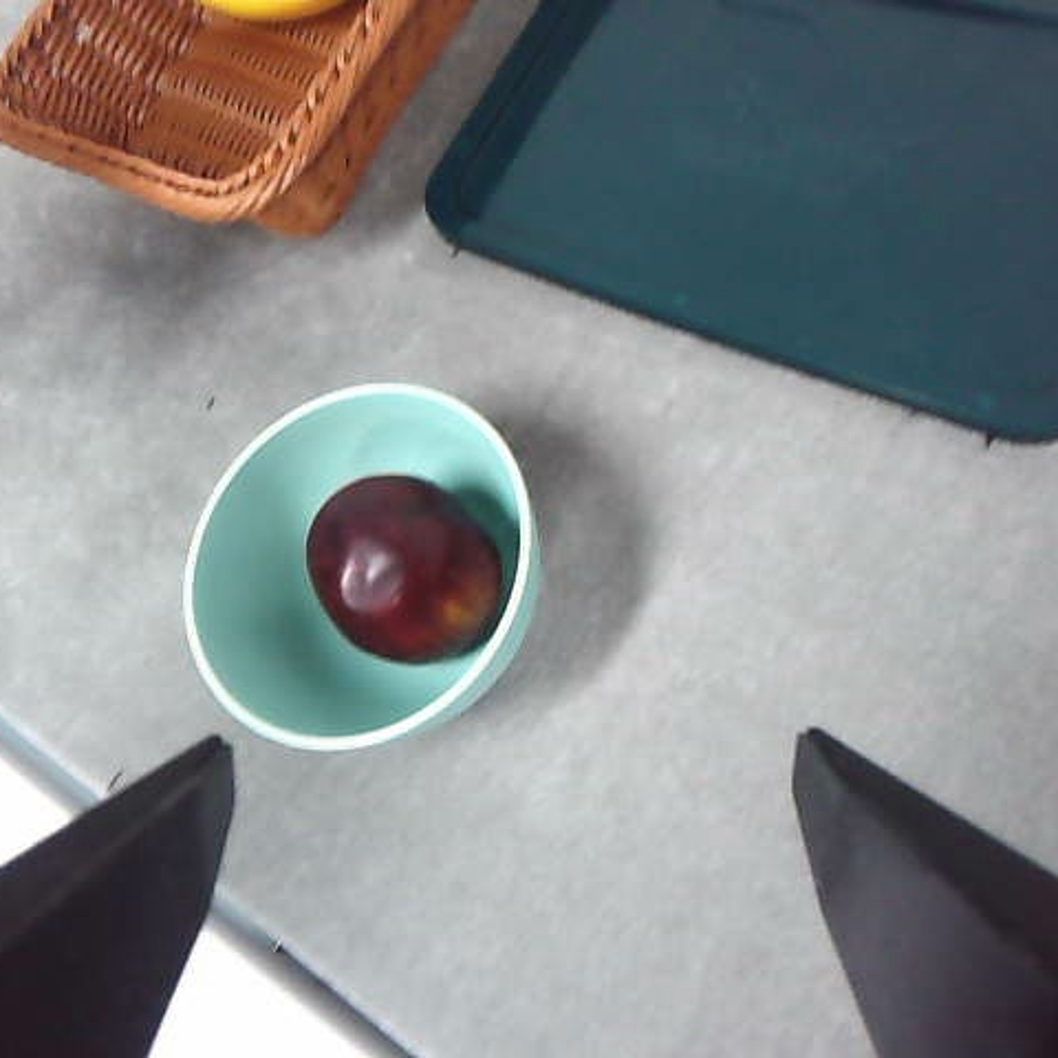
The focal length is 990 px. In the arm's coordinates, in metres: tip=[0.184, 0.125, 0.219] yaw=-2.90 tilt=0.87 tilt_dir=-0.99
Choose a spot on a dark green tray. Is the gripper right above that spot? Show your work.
Dark green tray: pixel (929, 208)
Going straight down, the gripper lands at: (758, 894)
Offset right in the picture: about 0.079 m
Offset up in the picture: about 0.217 m
Picture right, in the arm's axes = (cos(yaw), sin(yaw)) = (cos(-2.90), sin(-2.90)) = (-0.971, -0.239)
Picture up, in the arm's axes = (-sin(yaw), cos(yaw)) = (0.239, -0.971)
Move = offset right * picture right + offset up * picture up = 0.079 * (-0.971, -0.239) + 0.217 * (0.239, -0.971) = (-0.025, -0.230) m
Goal = tip + move = (0.184, 0.125) + (-0.025, -0.230) = (0.159, -0.105) m
Distance to move = sqrt((-0.025)^2 + (-0.230)^2) = 0.231 m
Lined up (within 0.02 m)? 0.231 >= 0.02, so no
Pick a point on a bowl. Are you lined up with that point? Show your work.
Bowl: pixel (272, 660)
Going straight down, the gripper lands at: (758, 894)
Offset right in the picture: about -0.144 m
Offset up in the picture: about 0.072 m
Picture right, in the arm's axes = (cos(yaw), sin(yaw)) = (cos(-2.90), sin(-2.90)) = (-0.971, -0.239)
Picture up, in the arm's axes = (-sin(yaw), cos(yaw)) = (0.239, -0.971)
Move = offset right * picture right + offset up * picture up = -0.144 * (-0.971, -0.239) + 0.072 * (0.239, -0.971) = (0.157, -0.035) m
Goal = tip + move = (0.184, 0.125) + (0.157, -0.035) = (0.341, 0.090) m
Distance to move = sqrt(0.157^2 + (-0.035)^2) = 0.161 m
Lined up (within 0.02 m)? 0.161 >= 0.02, so no
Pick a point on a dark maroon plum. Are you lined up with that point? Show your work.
Dark maroon plum: pixel (404, 571)
Going straight down, the gripper lands at: (758, 894)
Offset right in the picture: about -0.088 m
Offset up in the picture: about 0.089 m
Picture right, in the arm's axes = (cos(yaw), sin(yaw)) = (cos(-2.90), sin(-2.90)) = (-0.971, -0.239)
Picture up, in the arm's axes = (-sin(yaw), cos(yaw)) = (0.239, -0.971)
Move = offset right * picture right + offset up * picture up = -0.088 * (-0.971, -0.239) + 0.089 * (0.239, -0.971) = (0.107, -0.065) m
Goal = tip + move = (0.184, 0.125) + (0.107, -0.065) = (0.291, 0.060) m
Distance to move = sqrt(0.107^2 + (-0.065)^2) = 0.125 m
Lined up (within 0.02 m)? 0.125 >= 0.02, so no
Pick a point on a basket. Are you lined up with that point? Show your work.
Basket: pixel (214, 115)
Going straight down, the gripper lands at: (758, 894)
Offset right in the picture: about -0.215 m
Offset up in the picture: about 0.348 m
Picture right, in the arm's axes = (cos(yaw), sin(yaw)) = (cos(-2.90), sin(-2.90)) = (-0.971, -0.239)
Picture up, in the arm's axes = (-sin(yaw), cos(yaw)) = (0.239, -0.971)
Move = offset right * picture right + offset up * picture up = -0.215 * (-0.971, -0.239) + 0.348 * (0.239, -0.971) = (0.292, -0.287) m
Goal = tip + move = (0.184, 0.125) + (0.292, -0.287) = (0.476, -0.162) m
Distance to move = sqrt(0.292^2 + (-0.287)^2) = 0.409 m
Lined up (within 0.02 m)? 0.409 >= 0.02, so no
